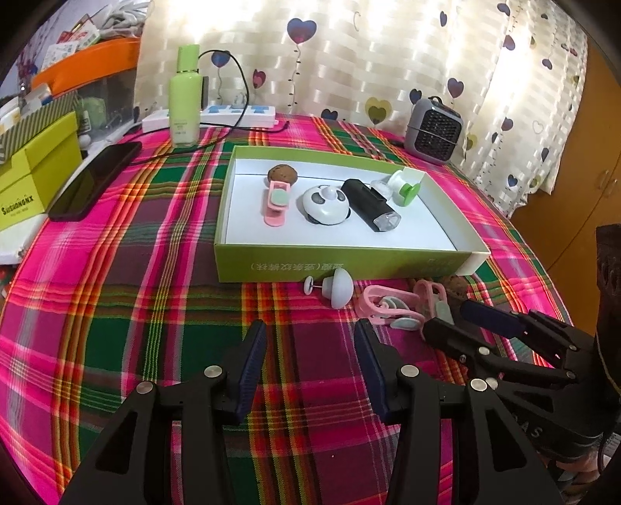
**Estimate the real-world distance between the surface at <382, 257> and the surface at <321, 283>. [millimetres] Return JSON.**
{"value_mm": 46}

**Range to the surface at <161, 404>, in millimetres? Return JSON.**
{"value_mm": 59}

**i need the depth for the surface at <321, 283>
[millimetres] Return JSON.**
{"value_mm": 166}

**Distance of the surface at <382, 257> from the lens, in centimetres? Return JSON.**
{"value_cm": 15.7}

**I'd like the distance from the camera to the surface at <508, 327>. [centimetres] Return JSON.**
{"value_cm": 12.4}

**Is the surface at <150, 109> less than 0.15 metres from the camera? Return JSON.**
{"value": false}

